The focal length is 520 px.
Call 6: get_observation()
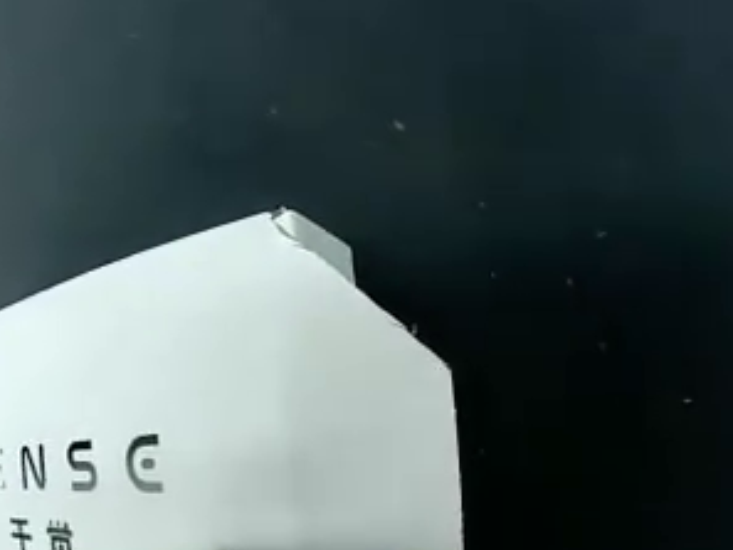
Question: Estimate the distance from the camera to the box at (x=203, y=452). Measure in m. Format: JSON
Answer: {"answer_m": 0.111}

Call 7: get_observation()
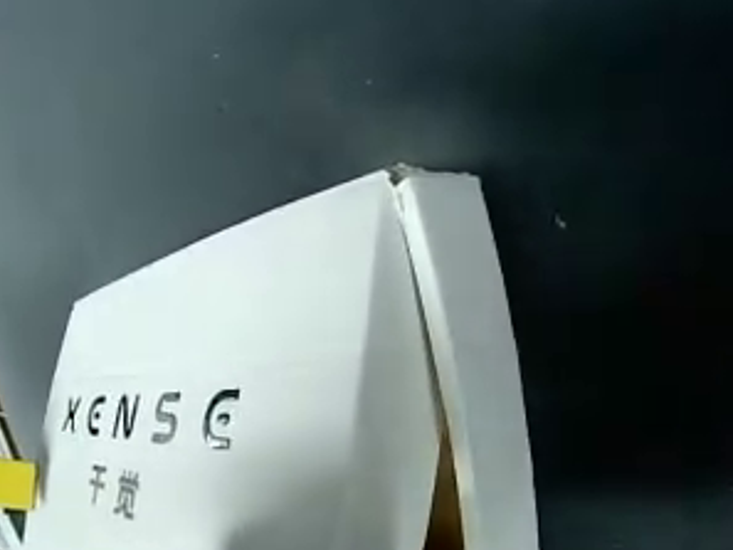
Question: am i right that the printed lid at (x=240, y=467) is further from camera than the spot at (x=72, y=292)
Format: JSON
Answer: {"answer": false}

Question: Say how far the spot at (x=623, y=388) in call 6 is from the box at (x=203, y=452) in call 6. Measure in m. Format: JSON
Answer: {"answer_m": 0.107}

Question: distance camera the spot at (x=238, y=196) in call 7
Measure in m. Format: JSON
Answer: {"answer_m": 0.203}

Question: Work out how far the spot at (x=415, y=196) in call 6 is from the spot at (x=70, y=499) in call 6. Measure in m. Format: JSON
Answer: {"answer_m": 0.137}

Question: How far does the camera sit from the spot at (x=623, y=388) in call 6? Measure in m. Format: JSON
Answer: {"answer_m": 0.121}

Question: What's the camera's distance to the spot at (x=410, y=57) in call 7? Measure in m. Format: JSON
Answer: {"answer_m": 0.149}

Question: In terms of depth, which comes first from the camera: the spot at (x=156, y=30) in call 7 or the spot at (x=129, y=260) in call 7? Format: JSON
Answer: {"answer": "spot at (x=156, y=30) in call 7"}

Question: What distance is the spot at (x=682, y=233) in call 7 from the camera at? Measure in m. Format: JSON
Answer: {"answer_m": 0.114}

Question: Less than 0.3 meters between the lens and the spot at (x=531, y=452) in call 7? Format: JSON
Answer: {"answer": true}

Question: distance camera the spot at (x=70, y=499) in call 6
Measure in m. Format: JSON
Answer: {"answer_m": 0.125}

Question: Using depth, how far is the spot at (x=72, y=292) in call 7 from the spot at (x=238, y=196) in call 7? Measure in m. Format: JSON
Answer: {"answer_m": 0.197}

